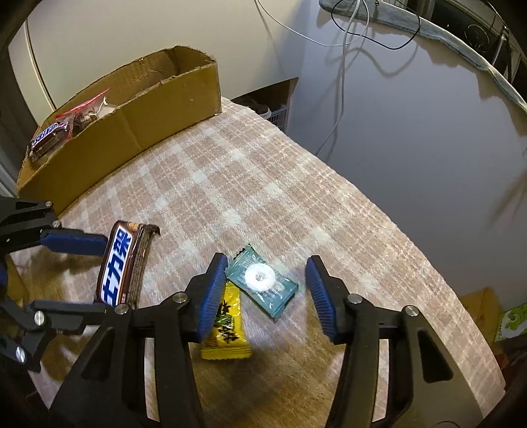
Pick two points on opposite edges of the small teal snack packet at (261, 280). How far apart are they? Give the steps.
Real span ~ 2.2 cm
Endpoints: (249, 296), (272, 268)
Span in the image = sqrt((272 - 249)**2 + (296 - 268)**2) = 36 px
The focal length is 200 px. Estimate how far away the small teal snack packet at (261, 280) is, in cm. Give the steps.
Depth = focal length * real span / span in the image = 200 * 2.2 / 36 = 12.2 cm
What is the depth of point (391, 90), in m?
0.360
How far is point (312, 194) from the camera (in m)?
0.155
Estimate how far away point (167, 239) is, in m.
0.132
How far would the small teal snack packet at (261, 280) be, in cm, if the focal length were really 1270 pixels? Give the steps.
Depth = focal length * real span / span in the image = 1270 * 2.2 / 36 = 77.6 cm
